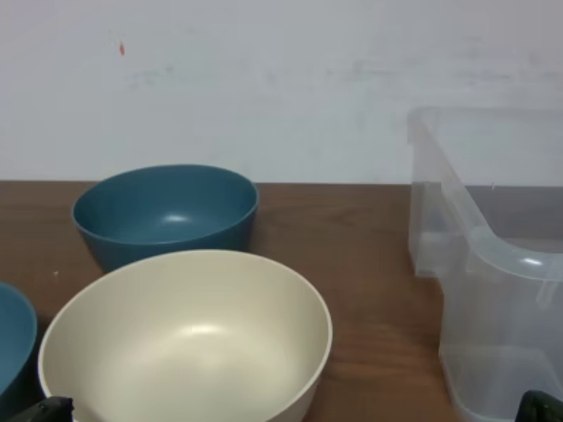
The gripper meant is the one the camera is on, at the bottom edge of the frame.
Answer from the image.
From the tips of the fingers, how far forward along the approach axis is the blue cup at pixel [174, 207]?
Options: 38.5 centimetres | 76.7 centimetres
38.5 centimetres

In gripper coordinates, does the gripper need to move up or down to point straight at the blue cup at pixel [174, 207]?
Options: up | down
down

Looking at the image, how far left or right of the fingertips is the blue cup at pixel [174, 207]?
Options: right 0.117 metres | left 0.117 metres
left 0.117 metres

